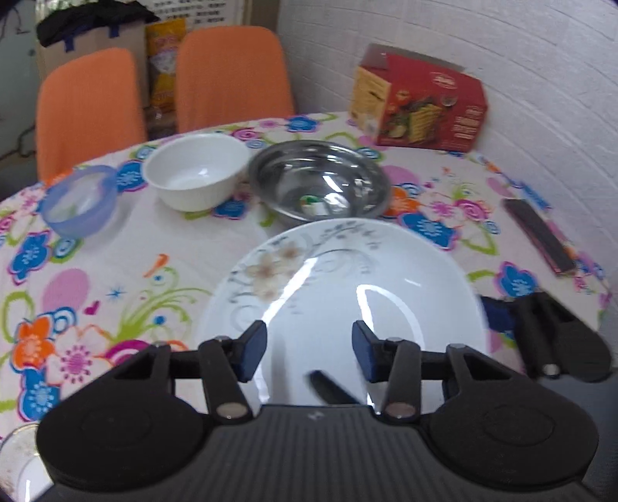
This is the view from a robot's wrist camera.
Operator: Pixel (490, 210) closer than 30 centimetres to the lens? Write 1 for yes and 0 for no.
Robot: 0
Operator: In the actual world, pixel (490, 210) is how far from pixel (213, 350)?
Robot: It's about 41.5 centimetres.
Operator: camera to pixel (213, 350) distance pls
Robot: The depth is 9.1 centimetres.
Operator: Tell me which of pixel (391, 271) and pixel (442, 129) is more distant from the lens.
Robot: Pixel (442, 129), it's more distant.
